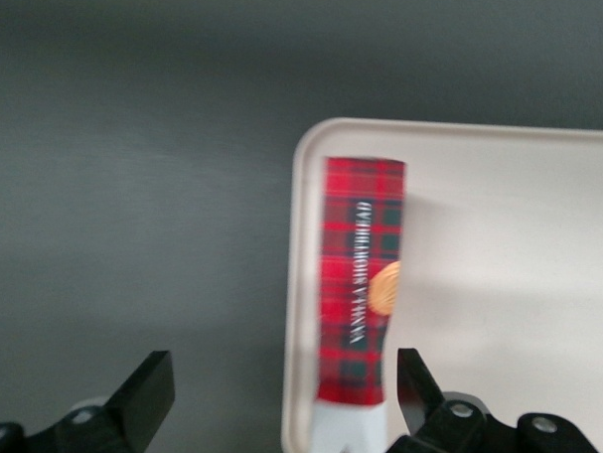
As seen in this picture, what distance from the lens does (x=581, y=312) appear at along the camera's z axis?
287 mm

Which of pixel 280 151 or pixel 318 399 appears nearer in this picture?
pixel 318 399

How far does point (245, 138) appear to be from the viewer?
29.7cm

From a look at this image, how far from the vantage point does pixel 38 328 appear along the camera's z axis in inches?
11.83

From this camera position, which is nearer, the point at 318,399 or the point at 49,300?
the point at 318,399

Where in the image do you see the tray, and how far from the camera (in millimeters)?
(507,274), 289 millimeters

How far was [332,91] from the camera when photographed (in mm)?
295

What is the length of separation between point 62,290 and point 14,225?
6.2cm

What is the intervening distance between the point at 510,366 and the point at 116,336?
30.3 cm

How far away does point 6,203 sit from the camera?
0.988 ft

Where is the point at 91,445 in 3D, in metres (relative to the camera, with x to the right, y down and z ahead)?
(-0.050, 0.052, 0.092)

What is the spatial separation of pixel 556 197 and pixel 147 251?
317mm

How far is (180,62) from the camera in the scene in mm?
298

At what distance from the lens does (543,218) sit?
0.29 m

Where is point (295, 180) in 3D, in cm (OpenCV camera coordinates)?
(-0.4, -3.5, 29.5)

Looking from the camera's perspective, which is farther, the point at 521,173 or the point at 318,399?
the point at 521,173

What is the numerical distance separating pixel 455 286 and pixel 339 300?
5.61 inches

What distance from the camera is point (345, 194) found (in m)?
0.19
